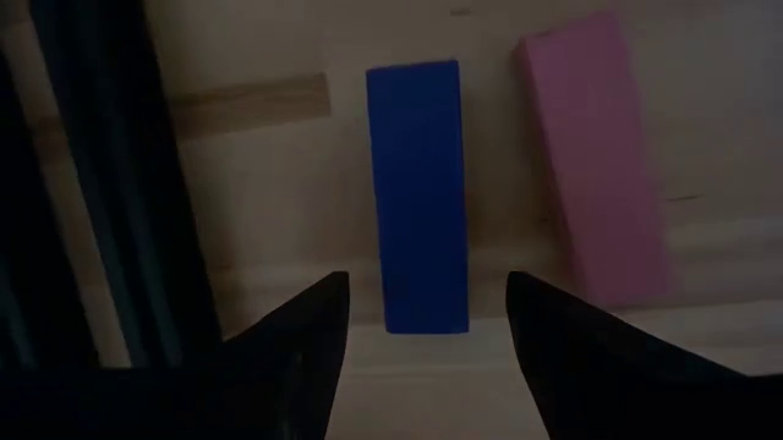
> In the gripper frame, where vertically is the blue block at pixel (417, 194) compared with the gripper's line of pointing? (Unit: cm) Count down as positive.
-2.5
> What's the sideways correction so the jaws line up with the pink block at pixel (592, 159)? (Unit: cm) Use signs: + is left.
-4.4
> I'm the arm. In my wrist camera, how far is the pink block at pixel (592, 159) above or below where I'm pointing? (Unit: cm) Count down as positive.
-3.5
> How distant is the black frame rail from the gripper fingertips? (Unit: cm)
11.4
